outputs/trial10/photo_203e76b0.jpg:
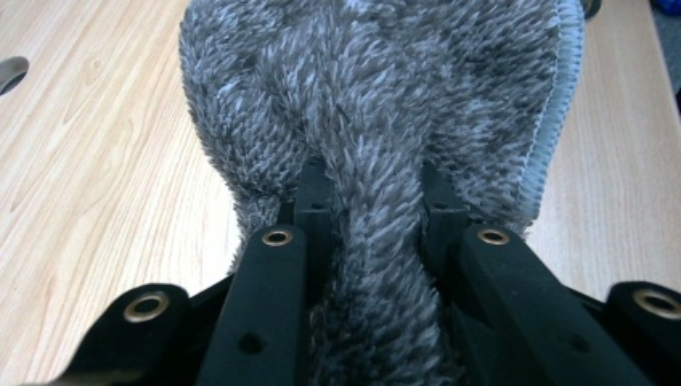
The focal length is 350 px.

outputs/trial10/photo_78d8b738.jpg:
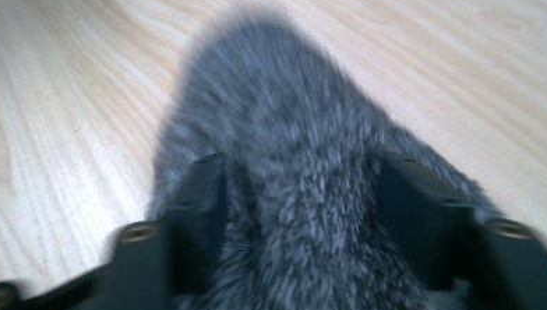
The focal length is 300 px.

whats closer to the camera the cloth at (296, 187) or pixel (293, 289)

pixel (293, 289)

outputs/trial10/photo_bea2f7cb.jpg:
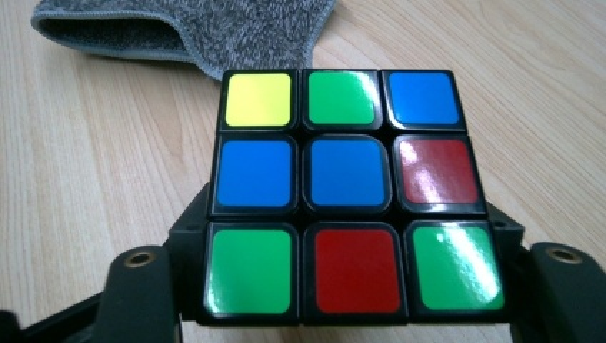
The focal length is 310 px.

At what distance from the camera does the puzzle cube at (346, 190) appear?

0.070 m

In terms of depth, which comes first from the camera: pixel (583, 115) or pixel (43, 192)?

pixel (43, 192)

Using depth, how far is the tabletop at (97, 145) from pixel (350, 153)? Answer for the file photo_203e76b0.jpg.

0.250 m

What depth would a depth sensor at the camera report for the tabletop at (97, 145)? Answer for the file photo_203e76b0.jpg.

0.258 m

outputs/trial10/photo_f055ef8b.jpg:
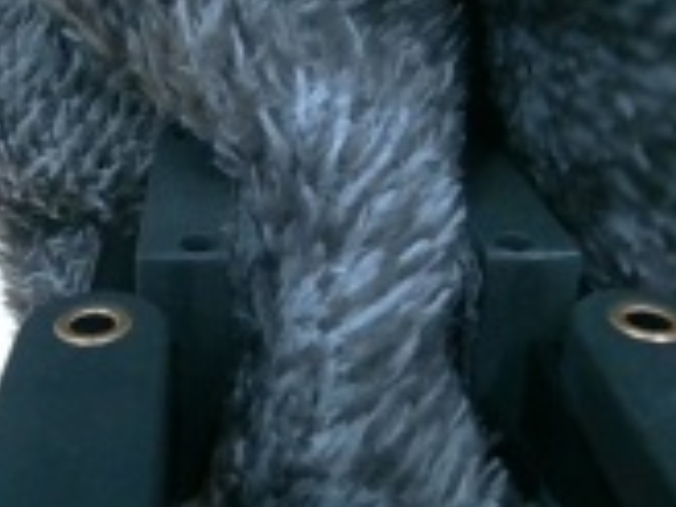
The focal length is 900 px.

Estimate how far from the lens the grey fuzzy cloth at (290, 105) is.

0.088 m

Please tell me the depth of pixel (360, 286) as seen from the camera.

0.085 m

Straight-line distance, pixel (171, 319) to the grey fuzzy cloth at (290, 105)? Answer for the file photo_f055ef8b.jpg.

0.024 m

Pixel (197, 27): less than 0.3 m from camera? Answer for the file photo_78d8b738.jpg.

yes

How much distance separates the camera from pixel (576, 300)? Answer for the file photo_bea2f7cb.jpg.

0.052 m

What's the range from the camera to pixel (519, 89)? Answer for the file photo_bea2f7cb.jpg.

0.186 m

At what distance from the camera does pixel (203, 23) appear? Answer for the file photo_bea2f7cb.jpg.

0.164 m

